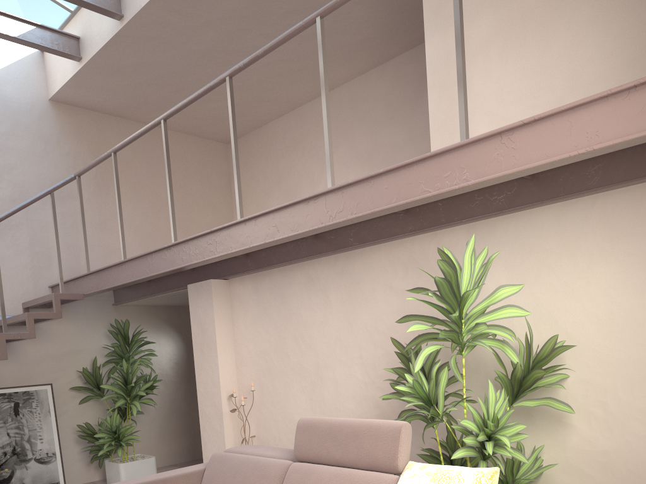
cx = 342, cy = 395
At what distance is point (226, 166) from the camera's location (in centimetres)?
790

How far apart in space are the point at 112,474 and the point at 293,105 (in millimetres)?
4764

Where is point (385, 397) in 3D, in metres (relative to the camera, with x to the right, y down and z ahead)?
(0.26, 0.02, 3.40)

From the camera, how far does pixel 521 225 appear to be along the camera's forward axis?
322cm

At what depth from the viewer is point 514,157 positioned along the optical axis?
2.47 m

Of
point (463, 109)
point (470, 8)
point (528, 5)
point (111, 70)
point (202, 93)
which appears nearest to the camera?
point (463, 109)

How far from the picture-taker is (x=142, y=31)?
508 cm

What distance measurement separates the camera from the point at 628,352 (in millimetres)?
2896

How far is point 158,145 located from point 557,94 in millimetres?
5566

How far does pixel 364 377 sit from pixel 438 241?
1100mm

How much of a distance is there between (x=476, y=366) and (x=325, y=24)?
3716mm

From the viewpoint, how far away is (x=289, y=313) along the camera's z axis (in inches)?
183

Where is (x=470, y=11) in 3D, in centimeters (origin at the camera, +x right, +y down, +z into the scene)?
(76, -227, 339)

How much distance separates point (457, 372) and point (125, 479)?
458 cm

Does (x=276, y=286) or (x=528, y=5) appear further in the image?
(x=276, y=286)

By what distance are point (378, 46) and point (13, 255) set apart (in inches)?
169

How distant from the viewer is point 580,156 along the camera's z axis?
7.49 ft

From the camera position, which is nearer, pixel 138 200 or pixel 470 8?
pixel 470 8

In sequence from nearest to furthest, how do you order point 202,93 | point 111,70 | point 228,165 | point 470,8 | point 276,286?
point 470,8 → point 202,93 → point 276,286 → point 111,70 → point 228,165

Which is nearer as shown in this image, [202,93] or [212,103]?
[202,93]

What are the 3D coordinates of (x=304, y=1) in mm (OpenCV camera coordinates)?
(-319, -3308, 4807)

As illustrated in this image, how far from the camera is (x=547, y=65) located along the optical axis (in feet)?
10.2

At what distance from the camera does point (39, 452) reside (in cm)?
606
